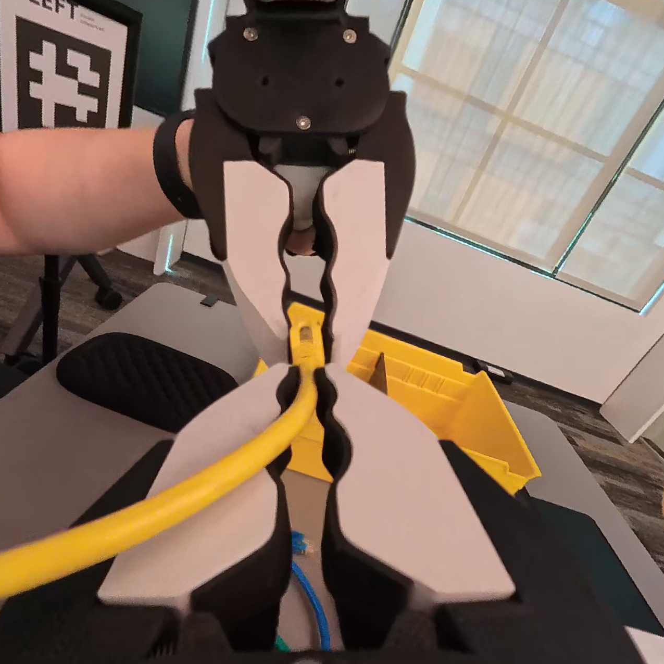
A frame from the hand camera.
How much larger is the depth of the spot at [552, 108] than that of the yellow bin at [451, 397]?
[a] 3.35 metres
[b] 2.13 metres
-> b
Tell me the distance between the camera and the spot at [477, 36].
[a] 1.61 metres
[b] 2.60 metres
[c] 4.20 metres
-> b
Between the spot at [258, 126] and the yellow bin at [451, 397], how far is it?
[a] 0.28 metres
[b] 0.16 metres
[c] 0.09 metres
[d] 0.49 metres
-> d
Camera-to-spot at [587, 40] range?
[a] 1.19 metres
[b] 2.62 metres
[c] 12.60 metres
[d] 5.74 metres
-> b
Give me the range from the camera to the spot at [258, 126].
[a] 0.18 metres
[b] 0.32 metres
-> a
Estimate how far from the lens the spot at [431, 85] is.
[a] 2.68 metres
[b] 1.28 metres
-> a
